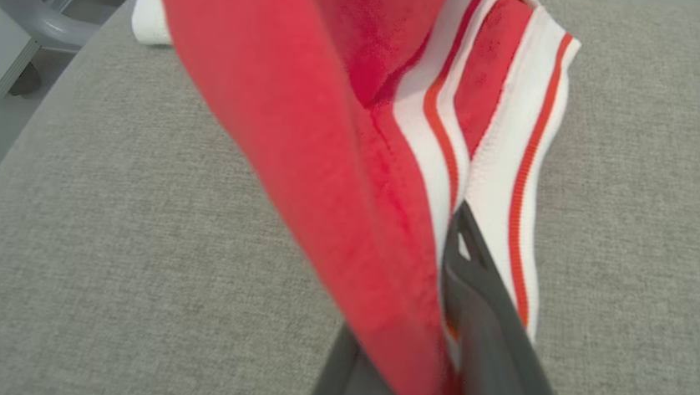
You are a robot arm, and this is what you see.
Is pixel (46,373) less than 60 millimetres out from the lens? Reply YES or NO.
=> NO
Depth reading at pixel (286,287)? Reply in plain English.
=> I'd estimate 139 millimetres.
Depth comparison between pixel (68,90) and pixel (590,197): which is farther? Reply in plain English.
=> Pixel (68,90) sits farther back.
